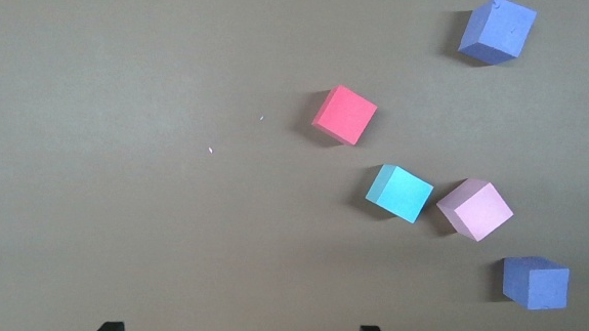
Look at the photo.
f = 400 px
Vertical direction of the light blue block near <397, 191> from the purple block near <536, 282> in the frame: up
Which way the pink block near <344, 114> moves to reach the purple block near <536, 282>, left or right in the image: right.
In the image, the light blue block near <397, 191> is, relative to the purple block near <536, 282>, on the left.
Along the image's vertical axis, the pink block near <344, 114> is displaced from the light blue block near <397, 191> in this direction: up.
